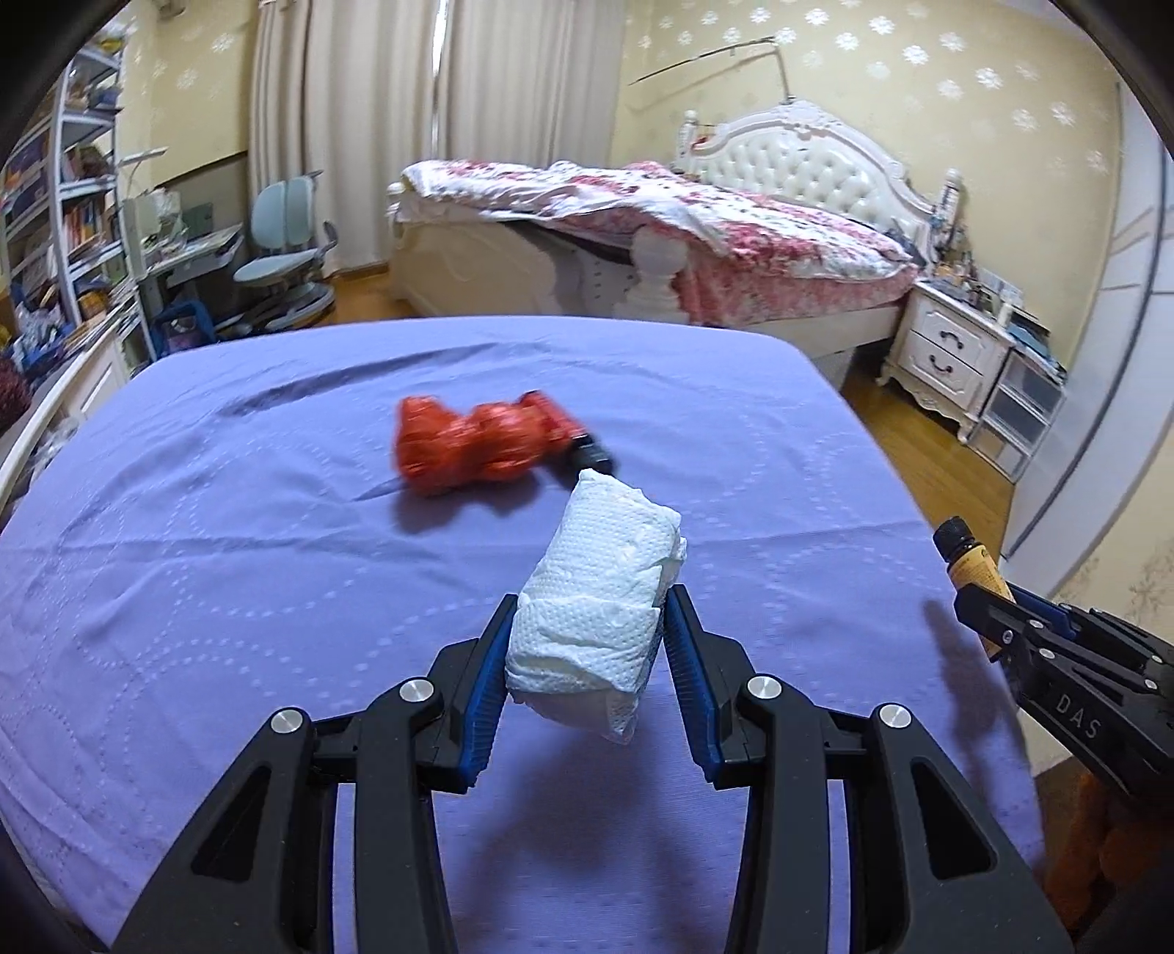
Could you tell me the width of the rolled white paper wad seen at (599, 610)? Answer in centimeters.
Probably around 3.3 cm.
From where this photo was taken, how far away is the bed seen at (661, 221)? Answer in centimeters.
Estimated at 57.4 cm.
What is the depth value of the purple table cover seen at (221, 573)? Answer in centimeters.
The camera is 16.5 cm from the purple table cover seen at (221, 573).
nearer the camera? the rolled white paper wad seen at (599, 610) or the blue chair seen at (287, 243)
Should be the rolled white paper wad.
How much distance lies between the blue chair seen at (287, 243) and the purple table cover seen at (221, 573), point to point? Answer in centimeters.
Somewhere around 245.2 cm.
